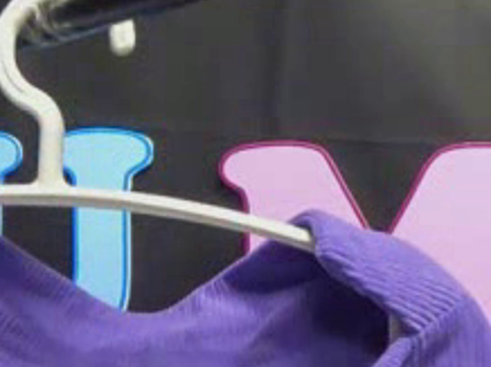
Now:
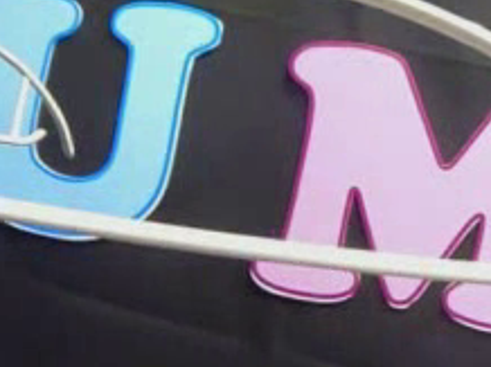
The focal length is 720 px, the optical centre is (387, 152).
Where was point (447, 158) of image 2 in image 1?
[379, 236]
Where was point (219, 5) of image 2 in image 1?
[146, 122]
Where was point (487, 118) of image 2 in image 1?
[410, 192]
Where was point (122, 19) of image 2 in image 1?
hidden
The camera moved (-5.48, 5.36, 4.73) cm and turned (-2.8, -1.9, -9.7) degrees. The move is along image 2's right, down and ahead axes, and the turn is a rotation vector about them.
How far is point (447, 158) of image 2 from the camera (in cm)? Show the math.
In image 1: (379, 236)
Lens distortion: too large to triangulate
Depth by eye ≈ 72.8 cm
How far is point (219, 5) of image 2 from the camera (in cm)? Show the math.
In image 1: (146, 122)
Lens distortion: too large to triangulate
Depth by eye ≈ 73.7 cm
